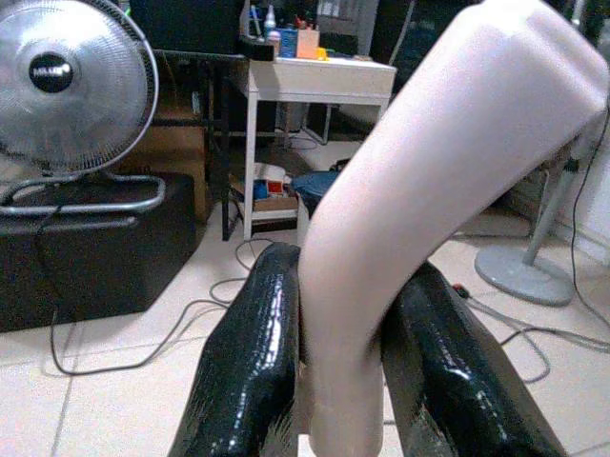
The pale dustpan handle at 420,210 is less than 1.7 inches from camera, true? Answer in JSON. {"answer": false}
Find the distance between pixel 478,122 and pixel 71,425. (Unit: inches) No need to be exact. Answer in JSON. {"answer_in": 39}
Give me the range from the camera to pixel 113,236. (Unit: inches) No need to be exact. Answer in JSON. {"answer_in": 37}
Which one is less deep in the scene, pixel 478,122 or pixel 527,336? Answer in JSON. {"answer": "pixel 478,122"}
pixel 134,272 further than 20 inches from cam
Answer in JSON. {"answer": true}
